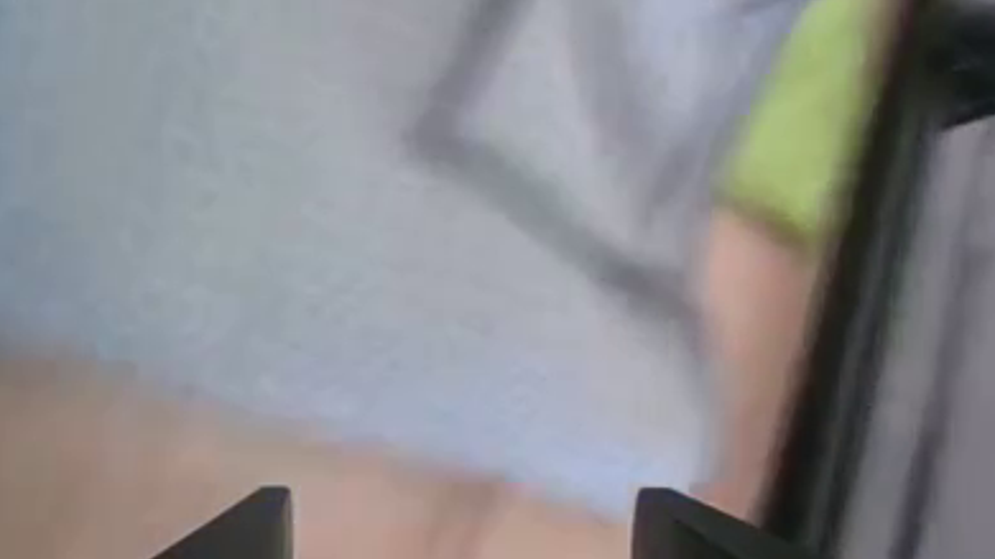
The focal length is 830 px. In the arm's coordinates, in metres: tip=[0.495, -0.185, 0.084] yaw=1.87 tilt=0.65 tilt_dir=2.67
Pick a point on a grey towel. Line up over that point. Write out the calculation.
Grey towel: at (233, 195)
Where the gripper would land: (246, 487)
Gap right in the image ~ -0.010 m
Gap up in the image ~ 0.064 m
Image right, in the arm's axes = (cos(yaw), sin(yaw)) = (cos(1.87), sin(1.87)) = (-0.295, 0.956)
Image up, in the arm's axes = (-sin(yaw), cos(yaw)) = (-0.956, -0.295)
Move = gap right * image right + gap up * image up = -0.010 * (-0.295, 0.956) + 0.064 * (-0.956, -0.295) = (-0.058, -0.028) m
New position = tip + move = (0.495, -0.185) + (-0.058, -0.028) = (0.437, -0.213) m
Distance to move = sqrt((-0.058)**2 + (-0.028)**2) = 0.064 m
Lined up to begin with (within 0.02 m)? 0.064 >= 0.02, so no
